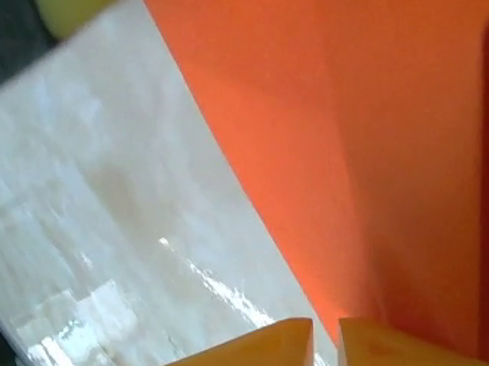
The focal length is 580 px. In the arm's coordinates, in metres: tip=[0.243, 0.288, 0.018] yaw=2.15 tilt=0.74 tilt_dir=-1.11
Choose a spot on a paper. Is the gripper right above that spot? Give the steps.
Paper: pixel (442, 61)
Where the gripper would land: (361, 318)
Gap right in the image: about 0.014 m
Gap up in the image: about 0.048 m
Image right, in the arm's axes = (cos(yaw), sin(yaw)) = (cos(2.15), sin(2.15)) = (-0.547, 0.837)
Image up, in the arm's axes = (-sin(yaw), cos(yaw)) = (-0.837, -0.547)
Move = gap right * image right + gap up * image up = 0.014 * (-0.547, 0.837) + 0.048 * (-0.837, -0.547) = (-0.048, -0.015) m
Goal = tip + move = (0.243, 0.288) + (-0.048, -0.015) = (0.195, 0.273) m
Distance to move = sqrt((-0.048)^2 + (-0.015)^2) = 0.050 m
Lined up (within 0.02 m)? 0.050 >= 0.02, so no
